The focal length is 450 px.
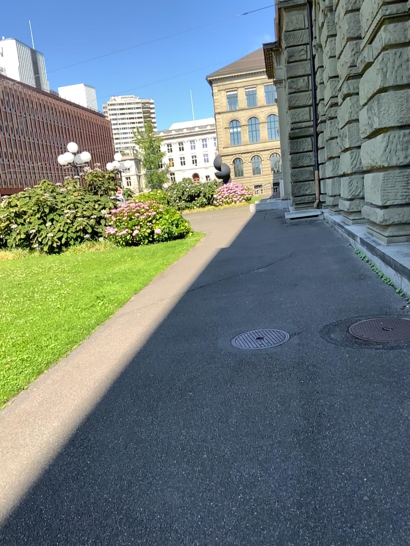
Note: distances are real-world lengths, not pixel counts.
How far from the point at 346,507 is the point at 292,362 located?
1.75 metres

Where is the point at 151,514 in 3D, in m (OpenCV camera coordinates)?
(-0.25, 1.18, 2.17)

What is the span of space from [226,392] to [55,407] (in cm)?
129

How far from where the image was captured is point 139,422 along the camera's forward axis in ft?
9.96

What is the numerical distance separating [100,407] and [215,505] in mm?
1410

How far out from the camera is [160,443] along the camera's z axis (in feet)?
9.04

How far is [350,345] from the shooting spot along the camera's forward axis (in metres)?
3.93

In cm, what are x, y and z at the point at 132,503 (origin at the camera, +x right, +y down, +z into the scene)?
(-36, 118, 226)

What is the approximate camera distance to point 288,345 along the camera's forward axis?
4156mm

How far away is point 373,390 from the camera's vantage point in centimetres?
308

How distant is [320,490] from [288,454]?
1.11 ft

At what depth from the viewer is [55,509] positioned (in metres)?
2.28

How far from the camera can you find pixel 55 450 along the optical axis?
2822 mm

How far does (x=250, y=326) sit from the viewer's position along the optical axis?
4.84m

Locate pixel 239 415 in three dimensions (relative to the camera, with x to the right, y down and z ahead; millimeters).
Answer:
(230, 978, 2979)

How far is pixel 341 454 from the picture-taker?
2.41 metres
